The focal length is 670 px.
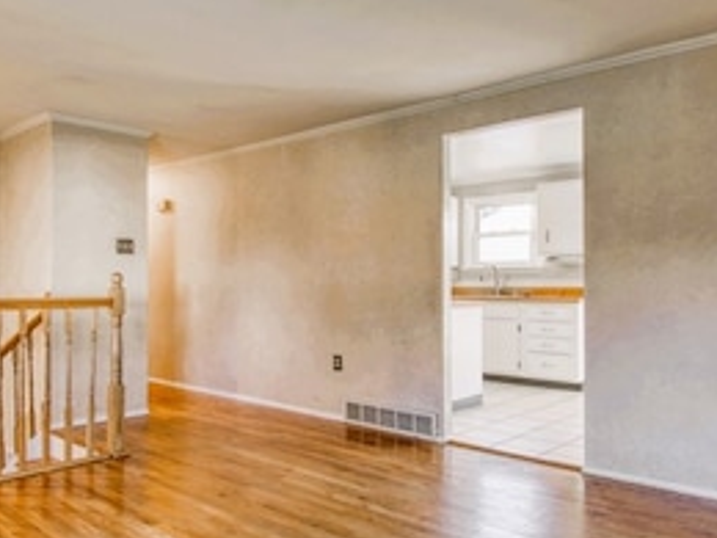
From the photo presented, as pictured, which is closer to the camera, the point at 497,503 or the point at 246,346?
the point at 497,503

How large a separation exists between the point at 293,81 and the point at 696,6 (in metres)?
2.14

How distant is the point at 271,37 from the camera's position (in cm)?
342

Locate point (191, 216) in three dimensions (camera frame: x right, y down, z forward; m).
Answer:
(-1.76, -0.52, 6.67)

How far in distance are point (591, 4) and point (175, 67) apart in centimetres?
220

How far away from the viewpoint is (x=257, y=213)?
19.7ft

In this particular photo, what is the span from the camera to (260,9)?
3075 millimetres

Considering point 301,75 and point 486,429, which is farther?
point 486,429

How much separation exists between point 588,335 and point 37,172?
13.4 ft

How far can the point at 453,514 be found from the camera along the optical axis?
3209 mm

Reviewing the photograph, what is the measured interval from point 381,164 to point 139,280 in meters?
2.14

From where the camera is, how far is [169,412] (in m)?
5.40

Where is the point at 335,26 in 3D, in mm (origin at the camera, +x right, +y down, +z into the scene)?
(-152, -1171, 3315)

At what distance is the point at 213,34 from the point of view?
3343 mm

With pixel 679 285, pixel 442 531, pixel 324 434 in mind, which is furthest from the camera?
pixel 324 434

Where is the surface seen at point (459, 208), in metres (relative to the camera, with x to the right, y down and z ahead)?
(1.14, -0.72, 8.49)

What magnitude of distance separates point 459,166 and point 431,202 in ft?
9.55

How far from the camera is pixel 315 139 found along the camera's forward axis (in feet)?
18.2

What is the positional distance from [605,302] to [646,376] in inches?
18.0

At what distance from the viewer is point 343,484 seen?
3.61 metres

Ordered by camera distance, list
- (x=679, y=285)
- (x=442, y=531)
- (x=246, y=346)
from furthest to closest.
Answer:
(x=246, y=346), (x=679, y=285), (x=442, y=531)

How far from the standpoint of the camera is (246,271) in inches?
240
